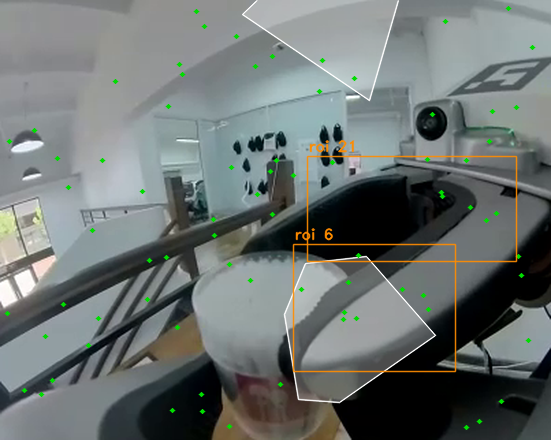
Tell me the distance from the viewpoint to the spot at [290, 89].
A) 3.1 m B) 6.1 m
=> A
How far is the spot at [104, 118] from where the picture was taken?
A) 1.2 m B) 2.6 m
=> B
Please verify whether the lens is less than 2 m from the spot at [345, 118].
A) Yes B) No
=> B
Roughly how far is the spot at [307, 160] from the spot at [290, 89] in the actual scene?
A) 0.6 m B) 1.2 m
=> B
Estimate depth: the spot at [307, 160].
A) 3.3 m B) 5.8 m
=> A
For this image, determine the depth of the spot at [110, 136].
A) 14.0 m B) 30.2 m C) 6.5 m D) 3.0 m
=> D
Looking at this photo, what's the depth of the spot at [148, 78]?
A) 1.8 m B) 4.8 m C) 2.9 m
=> A
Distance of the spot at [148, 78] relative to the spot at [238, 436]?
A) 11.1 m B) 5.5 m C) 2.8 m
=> C
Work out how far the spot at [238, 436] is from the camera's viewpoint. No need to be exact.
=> 0.3 m
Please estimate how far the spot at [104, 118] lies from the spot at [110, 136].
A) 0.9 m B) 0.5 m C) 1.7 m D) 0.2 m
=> B
